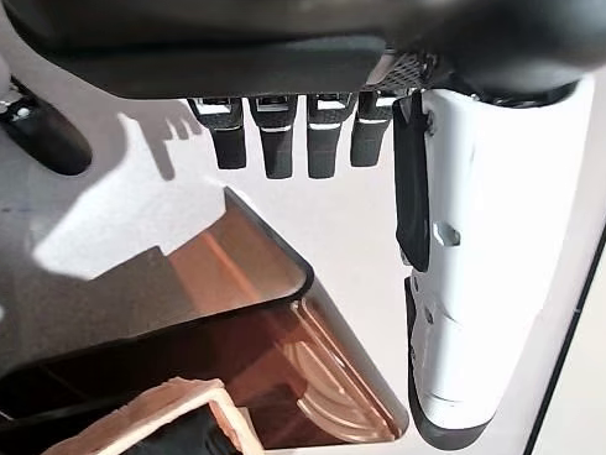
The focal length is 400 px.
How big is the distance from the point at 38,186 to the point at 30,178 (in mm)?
13

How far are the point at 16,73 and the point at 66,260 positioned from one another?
24.3 centimetres

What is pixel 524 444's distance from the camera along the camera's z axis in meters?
1.390

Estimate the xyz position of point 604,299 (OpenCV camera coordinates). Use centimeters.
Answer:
(93.4, 22.3, 128.0)

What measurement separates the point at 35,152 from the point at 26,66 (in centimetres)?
10.4

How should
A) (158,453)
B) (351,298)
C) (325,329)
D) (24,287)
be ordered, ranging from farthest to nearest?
(351,298) > (24,287) > (325,329) > (158,453)

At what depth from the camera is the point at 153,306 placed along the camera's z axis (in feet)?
2.047

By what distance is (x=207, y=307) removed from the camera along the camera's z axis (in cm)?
66.7

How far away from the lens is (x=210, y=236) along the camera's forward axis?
2.101ft

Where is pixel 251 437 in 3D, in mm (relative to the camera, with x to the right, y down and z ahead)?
(-38, 153, 305)

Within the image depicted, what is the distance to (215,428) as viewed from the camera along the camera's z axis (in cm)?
29.1

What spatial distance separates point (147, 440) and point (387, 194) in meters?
0.622

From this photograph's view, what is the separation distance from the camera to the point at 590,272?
131.5 centimetres

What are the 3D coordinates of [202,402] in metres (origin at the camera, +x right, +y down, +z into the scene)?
(-0.067, 0.115, 0.272)

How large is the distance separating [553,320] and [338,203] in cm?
97.2

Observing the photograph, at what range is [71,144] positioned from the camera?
1.616 feet

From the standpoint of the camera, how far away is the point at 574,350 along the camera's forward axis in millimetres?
1323

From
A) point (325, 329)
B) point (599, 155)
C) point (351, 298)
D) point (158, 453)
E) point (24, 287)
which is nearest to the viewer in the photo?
point (158, 453)

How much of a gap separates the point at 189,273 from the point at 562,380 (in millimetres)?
1298

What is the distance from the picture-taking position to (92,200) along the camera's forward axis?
0.542m

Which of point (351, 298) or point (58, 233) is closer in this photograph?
point (58, 233)

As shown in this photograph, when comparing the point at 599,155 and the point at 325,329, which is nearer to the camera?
the point at 325,329

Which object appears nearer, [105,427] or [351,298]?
[105,427]
